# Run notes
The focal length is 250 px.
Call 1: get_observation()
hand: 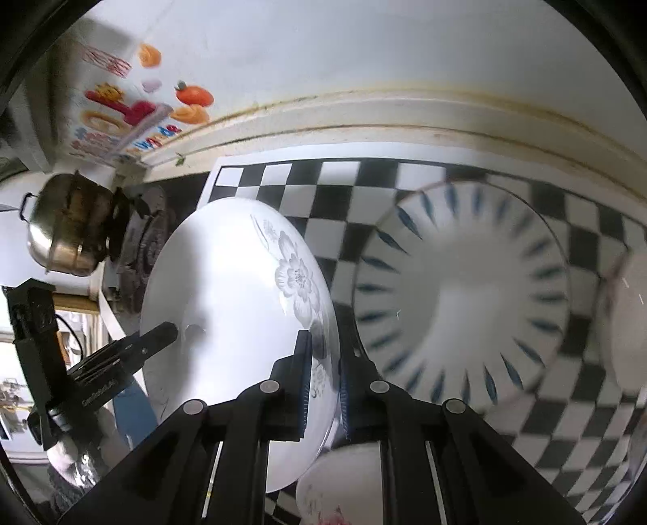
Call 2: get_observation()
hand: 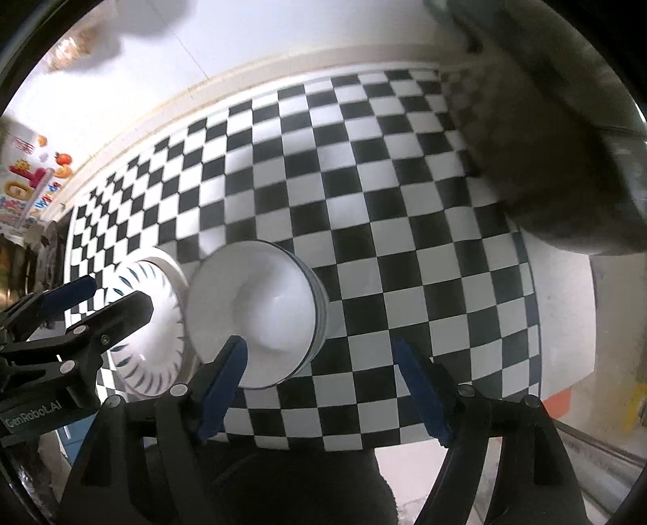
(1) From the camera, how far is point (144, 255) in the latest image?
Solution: I'd estimate 27.3cm.
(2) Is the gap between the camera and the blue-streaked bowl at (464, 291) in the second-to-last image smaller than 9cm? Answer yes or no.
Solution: no
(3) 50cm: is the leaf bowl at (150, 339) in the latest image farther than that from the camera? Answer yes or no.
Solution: no
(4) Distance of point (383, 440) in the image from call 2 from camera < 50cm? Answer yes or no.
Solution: yes
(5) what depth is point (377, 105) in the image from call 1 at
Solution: Roughly 20.6cm.
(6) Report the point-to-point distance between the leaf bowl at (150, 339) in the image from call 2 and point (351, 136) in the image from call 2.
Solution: Somewhere around 39.1cm.
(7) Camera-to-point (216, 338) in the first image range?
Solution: Close to 18.1cm.
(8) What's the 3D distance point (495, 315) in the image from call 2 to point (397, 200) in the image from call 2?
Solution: Straight line: 17.7cm.
